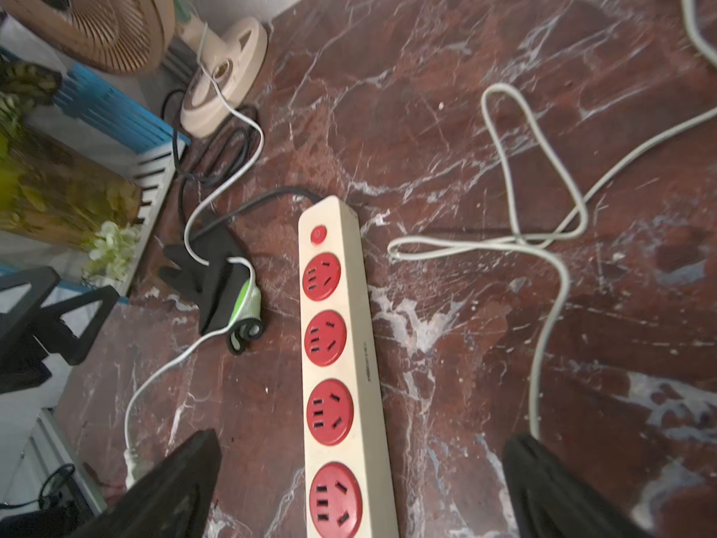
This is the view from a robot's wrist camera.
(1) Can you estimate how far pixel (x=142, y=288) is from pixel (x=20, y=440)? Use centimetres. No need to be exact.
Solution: 40 centimetres
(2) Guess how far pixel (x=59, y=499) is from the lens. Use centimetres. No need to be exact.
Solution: 39 centimetres
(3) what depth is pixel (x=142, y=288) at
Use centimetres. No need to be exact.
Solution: 48 centimetres
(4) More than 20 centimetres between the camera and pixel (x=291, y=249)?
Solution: yes
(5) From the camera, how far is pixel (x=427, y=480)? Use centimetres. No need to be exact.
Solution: 18 centimetres
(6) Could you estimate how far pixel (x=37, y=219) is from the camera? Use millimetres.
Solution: 471 millimetres
